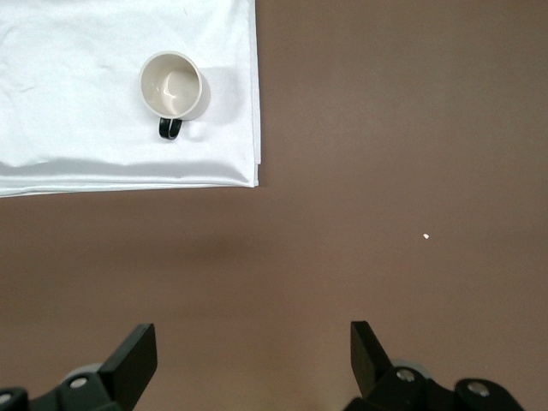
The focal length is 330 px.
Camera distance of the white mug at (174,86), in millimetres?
approx. 565 mm
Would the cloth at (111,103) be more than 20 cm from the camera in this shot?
yes
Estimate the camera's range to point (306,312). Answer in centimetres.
approx. 62.9 cm
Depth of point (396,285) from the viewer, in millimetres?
approx. 618 mm
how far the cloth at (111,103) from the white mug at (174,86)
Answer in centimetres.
approx. 11.4 cm
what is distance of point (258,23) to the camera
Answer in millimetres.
approx. 548 mm
